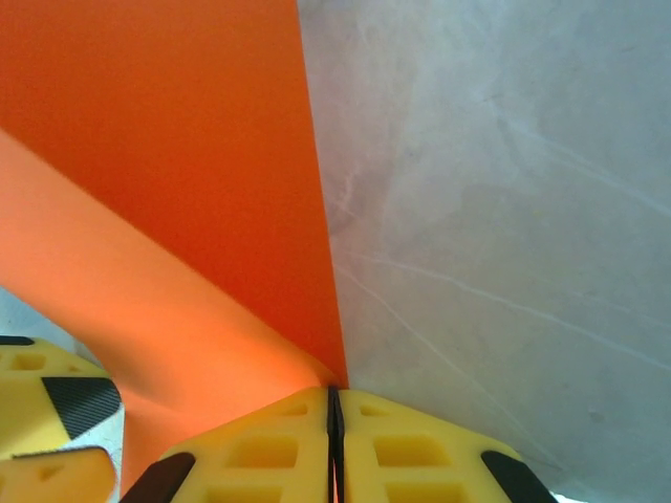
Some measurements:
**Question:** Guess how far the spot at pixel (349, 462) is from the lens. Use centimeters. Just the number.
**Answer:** 6.1

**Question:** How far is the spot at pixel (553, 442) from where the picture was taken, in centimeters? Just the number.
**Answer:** 6.9

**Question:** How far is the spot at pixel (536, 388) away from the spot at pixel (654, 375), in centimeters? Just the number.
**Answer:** 1.6

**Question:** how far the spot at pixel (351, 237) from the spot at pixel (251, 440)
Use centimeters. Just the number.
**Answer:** 3.9

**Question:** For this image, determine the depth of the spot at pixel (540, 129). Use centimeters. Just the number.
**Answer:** 5.4

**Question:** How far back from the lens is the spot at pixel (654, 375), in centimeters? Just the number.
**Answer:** 5.7

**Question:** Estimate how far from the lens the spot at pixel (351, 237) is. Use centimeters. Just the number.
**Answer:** 7.5

